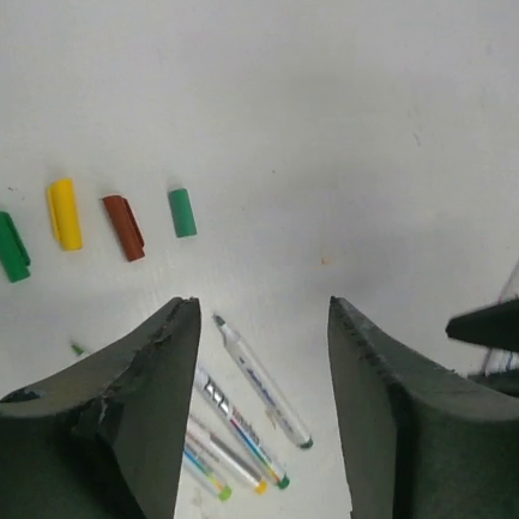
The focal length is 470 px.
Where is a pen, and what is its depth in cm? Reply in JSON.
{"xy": [278, 408], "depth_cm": 32.3}
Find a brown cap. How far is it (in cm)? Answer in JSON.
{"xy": [119, 210], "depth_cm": 28.4}
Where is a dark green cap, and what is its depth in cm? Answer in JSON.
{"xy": [1, 231], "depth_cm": 25.5}
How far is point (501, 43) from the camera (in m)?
0.484
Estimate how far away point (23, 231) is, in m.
0.268
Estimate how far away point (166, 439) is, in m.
0.104
